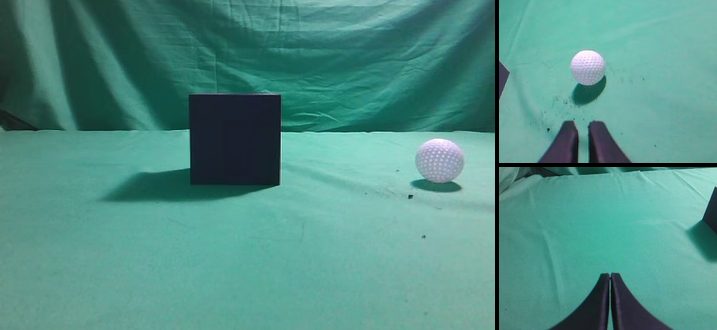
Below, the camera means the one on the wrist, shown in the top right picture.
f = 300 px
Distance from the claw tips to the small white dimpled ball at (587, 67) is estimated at 18.2 cm.
